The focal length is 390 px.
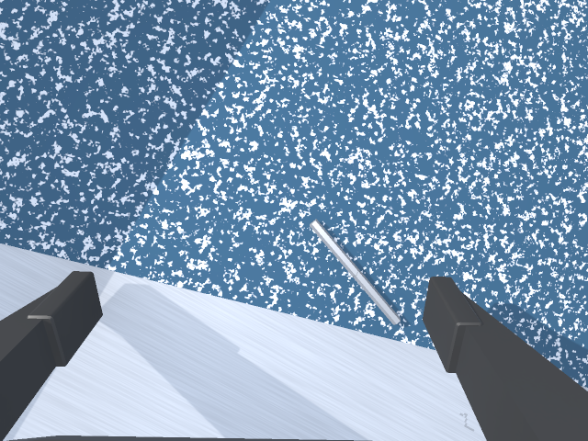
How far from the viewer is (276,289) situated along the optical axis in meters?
0.13

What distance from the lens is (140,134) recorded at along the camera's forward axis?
0.13 m

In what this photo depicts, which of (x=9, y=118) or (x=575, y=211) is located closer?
(x=9, y=118)

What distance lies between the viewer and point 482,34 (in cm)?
14.1

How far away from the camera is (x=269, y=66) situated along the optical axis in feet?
0.43

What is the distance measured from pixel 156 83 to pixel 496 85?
4.65 inches

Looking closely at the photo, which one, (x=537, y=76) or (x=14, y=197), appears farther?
(x=537, y=76)

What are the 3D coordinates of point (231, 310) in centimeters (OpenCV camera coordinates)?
(-2.1, 3.0, 13.1)

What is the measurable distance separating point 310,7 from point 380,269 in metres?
0.09

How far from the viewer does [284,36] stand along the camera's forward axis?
0.13 m

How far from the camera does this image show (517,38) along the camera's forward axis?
0.468ft

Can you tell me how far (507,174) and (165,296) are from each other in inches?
4.97

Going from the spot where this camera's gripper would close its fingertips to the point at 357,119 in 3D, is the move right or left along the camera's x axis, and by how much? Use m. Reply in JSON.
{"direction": "right", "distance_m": 0.032}

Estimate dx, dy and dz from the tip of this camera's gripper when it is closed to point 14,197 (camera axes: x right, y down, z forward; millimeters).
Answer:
(-77, -31, 1)

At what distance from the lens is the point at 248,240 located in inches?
5.14

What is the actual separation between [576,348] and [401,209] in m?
0.08

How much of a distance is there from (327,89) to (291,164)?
29 millimetres

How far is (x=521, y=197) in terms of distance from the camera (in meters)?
0.14

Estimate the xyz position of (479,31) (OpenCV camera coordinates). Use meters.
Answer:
(0.066, -0.068, 0.141)

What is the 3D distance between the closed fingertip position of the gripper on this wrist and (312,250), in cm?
2.4

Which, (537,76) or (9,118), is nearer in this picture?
(9,118)

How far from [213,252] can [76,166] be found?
0.05 metres

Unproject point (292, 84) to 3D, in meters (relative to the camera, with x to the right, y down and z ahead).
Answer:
(0.000, -0.046, 0.133)

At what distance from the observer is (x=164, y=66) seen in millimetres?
128
